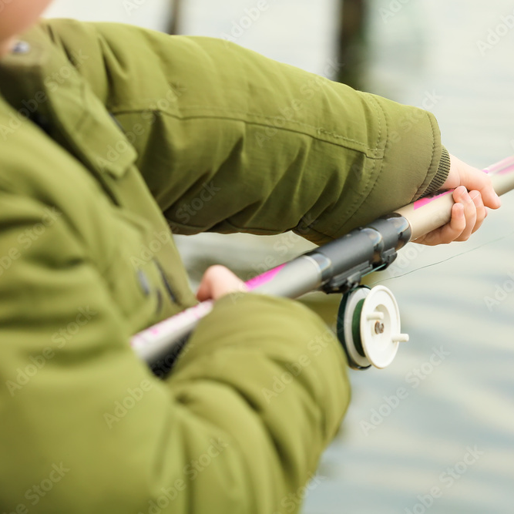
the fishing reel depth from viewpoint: 100.1 centimetres
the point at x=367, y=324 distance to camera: 99.8 centimetres
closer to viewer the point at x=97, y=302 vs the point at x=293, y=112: The point at x=97, y=302
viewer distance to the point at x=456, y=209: 111.2 centimetres
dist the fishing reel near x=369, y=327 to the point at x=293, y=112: 18.2 centimetres
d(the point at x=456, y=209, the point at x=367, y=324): 16.8 centimetres
